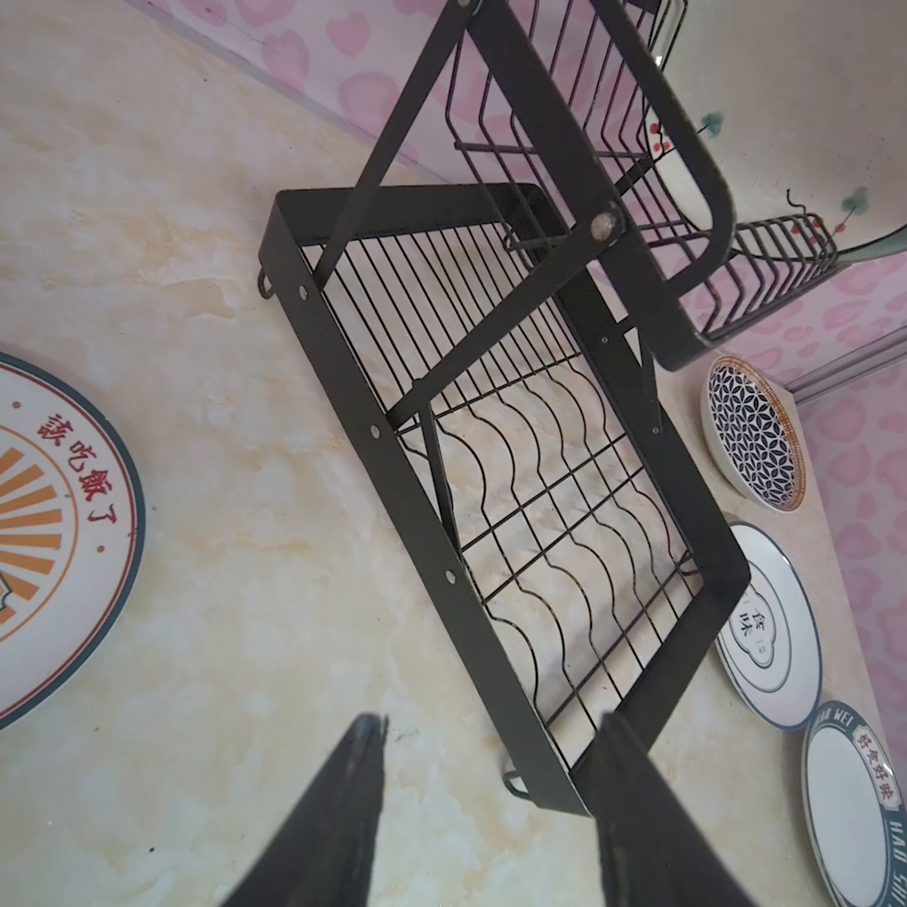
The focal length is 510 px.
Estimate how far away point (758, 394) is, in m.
0.698
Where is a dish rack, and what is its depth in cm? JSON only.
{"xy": [471, 423], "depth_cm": 42.7}
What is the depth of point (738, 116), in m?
0.305
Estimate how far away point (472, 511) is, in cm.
40.1
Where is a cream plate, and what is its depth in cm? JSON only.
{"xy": [769, 644], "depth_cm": 55.2}
